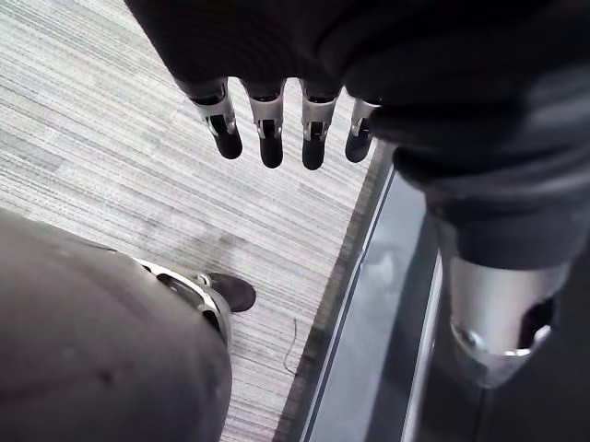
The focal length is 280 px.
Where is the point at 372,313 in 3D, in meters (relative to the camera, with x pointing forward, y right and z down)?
(0.502, 0.125, 0.151)

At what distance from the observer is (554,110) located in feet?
0.148

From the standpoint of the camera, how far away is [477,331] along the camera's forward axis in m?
0.080

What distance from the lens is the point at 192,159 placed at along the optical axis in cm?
57.9

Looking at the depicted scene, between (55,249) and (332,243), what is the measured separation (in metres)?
0.539

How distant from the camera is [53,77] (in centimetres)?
52.6

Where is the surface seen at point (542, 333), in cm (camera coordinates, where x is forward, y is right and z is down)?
(7.5, 6.4, 2.8)

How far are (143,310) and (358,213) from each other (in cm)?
57.0

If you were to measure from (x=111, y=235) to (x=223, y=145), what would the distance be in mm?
471

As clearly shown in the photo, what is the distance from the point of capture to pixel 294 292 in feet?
1.964

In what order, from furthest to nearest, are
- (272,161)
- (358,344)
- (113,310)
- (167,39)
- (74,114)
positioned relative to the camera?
1. (74,114)
2. (358,344)
3. (272,161)
4. (113,310)
5. (167,39)

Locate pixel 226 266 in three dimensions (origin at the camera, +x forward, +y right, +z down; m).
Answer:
(0.565, -0.156, 0.076)

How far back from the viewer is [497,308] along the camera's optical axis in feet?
0.240

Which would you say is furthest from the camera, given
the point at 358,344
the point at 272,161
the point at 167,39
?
the point at 358,344

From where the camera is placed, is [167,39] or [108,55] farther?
[108,55]

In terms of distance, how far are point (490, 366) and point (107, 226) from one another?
0.600 metres

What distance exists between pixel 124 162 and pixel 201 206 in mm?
162

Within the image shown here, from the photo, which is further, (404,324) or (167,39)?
(404,324)

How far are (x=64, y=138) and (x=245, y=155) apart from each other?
330 millimetres

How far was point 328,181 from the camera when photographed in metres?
0.667

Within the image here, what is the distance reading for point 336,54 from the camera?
0.199 feet

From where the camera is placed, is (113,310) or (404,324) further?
(404,324)

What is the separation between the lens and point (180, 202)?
22.00 inches
